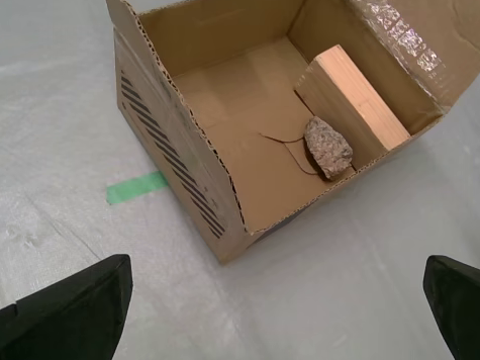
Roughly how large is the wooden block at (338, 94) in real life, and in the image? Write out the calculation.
Actual size ≈ 12.2 cm
Edge pixels: (312, 61), (384, 153)
Size in the image = √((384 - 312)² + (153 - 61)²) = 117 px
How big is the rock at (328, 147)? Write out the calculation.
Actual size ≈ 6.8 cm
Edge pixels: (311, 120), (343, 170)
Size in the image = √((343 - 311)² + (170 - 120)²) = 59 px
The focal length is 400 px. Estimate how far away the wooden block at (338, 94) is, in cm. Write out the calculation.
Depth = focal length × actual size / size in the image = 400 × 12.2 / 117 = 41.7 cm
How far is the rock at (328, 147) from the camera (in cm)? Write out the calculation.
Depth = focal length × actual size / size in the image = 400 × 6.8 / 59 = 46.1 cm
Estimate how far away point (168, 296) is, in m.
0.366
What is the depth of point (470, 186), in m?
0.498
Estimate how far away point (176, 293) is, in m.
0.368
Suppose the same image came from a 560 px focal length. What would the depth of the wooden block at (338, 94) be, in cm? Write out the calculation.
Depth = focal length × actual size / size in the image = 560 × 12.2 / 117 = 58.4 cm
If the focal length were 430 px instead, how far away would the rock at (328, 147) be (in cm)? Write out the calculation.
Depth = focal length × actual size / size in the image = 430 × 6.8 / 59 = 49.6 cm
